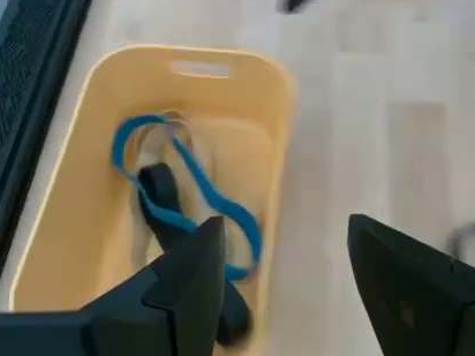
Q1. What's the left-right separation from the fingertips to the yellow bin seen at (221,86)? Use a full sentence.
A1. I need to move sideways to line up with the yellow bin seen at (221,86), and the move is 3.3 centimeters to the left.

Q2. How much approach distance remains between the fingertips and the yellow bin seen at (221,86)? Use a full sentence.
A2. Along where the gripper points, the separation between its tips and the yellow bin seen at (221,86) is 19.6 centimeters.

